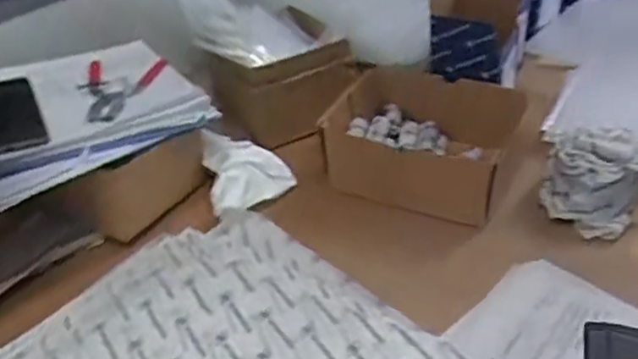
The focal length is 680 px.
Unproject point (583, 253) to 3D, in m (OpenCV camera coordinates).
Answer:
(0.276, 0.077, 0.706)

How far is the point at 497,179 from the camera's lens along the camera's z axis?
734mm

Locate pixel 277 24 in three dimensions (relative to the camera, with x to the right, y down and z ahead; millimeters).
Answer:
(-58, -220, 960)

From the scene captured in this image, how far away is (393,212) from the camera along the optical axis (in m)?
0.789

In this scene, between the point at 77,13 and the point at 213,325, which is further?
the point at 77,13

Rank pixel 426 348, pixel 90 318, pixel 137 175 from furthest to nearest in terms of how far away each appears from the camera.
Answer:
pixel 137 175
pixel 90 318
pixel 426 348

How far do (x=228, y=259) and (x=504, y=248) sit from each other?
299 millimetres

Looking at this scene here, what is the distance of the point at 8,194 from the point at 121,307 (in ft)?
0.551

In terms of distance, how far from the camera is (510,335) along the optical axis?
0.595 meters

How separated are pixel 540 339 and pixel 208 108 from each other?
441 mm

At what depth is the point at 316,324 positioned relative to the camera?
61.4 cm

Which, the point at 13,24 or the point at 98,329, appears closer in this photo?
the point at 98,329

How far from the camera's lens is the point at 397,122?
83.6 centimetres

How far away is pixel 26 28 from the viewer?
114.7 centimetres

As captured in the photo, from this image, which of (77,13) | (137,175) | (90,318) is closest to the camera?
(90,318)

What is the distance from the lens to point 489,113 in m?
0.889

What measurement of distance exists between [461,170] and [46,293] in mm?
493

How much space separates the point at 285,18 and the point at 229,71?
0.372 ft

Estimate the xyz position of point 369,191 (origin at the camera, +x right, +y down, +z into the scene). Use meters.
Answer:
(0.059, 0.014, 0.796)

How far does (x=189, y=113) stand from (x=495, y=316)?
16.28 inches

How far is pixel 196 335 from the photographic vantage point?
61.2 centimetres

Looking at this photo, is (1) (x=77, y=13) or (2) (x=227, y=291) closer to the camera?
(2) (x=227, y=291)

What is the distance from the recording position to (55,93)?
79.3 centimetres
